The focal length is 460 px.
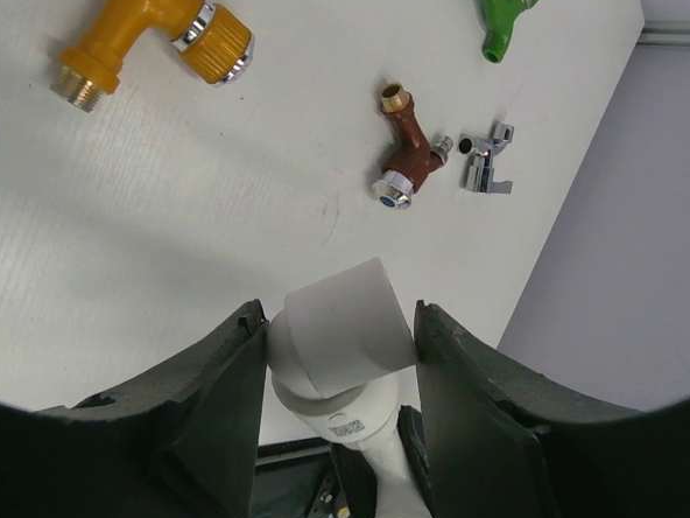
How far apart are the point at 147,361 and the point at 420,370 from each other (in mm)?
255

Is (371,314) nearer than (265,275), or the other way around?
(371,314)

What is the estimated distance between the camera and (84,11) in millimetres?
226

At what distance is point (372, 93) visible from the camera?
14.84 inches

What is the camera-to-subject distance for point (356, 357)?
0.127 meters

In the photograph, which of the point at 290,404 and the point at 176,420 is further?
the point at 290,404

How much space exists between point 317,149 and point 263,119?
0.055 m

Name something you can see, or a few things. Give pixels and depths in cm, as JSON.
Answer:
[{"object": "orange faucet", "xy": [149, 0], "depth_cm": 22.3}, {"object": "short white pipe fitting", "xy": [344, 321], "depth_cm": 12.7}]

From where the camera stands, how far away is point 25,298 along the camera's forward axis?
0.835ft

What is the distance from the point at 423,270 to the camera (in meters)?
0.527

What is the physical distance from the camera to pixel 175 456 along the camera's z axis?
0.203ft

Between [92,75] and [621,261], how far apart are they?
0.763m

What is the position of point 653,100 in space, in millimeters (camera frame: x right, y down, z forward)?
(501, -257, 731)

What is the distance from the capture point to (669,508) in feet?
0.119

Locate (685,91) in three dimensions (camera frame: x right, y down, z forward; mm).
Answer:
(535, -262, 705)

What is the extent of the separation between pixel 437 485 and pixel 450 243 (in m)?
0.458

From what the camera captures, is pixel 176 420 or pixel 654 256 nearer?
pixel 176 420

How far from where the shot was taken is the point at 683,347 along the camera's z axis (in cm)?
65.4
